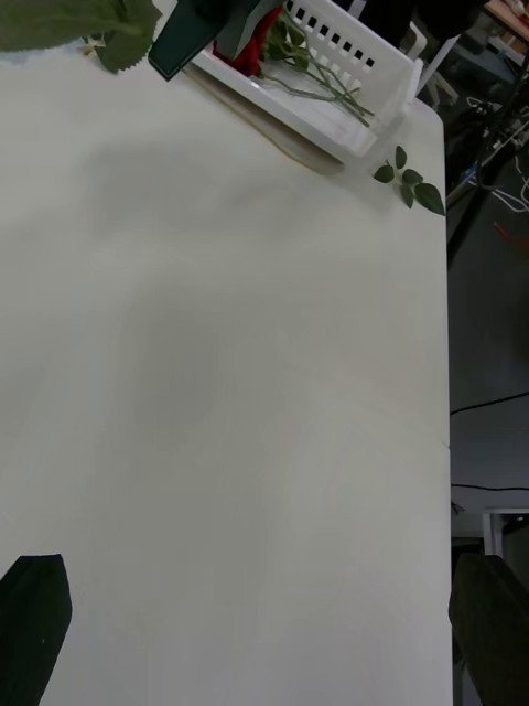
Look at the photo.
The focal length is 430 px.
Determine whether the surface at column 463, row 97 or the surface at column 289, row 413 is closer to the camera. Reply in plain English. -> The surface at column 289, row 413 sits closer.
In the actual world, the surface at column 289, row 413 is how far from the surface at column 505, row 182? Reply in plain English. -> Looks like 3370 millimeters.
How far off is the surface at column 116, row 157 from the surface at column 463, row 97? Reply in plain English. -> Just about 3946 millimeters.
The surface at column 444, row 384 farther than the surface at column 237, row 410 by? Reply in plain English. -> Just about 143 millimeters.
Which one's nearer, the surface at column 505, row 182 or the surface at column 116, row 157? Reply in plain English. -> the surface at column 116, row 157
